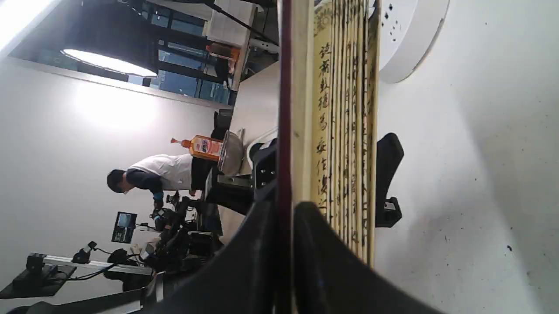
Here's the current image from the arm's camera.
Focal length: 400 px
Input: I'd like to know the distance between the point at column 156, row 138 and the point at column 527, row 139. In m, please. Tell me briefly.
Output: My estimate is 3.7 m.
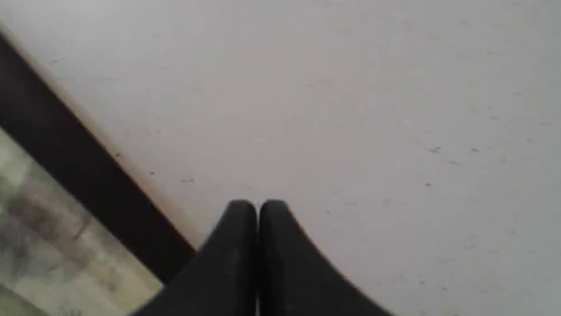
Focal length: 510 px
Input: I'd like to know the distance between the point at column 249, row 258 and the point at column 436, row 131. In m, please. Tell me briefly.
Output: My estimate is 0.1 m.
